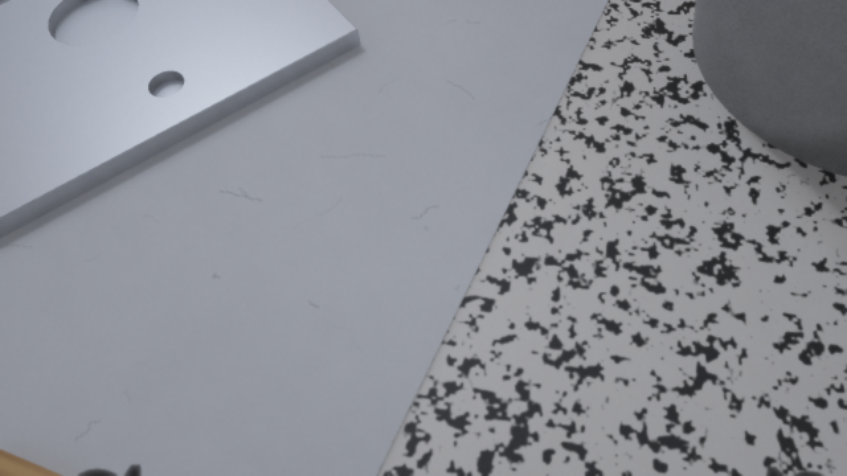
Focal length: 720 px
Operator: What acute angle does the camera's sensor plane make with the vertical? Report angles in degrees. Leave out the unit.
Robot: 58
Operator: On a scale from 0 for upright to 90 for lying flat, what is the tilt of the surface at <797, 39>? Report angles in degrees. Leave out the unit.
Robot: 7
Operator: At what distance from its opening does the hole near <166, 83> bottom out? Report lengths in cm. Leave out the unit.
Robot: 0.5
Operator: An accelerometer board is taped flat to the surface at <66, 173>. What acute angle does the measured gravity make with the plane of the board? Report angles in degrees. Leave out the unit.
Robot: 89
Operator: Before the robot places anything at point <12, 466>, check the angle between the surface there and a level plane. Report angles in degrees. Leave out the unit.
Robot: 0
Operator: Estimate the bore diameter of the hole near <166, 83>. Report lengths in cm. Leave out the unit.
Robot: 1.5
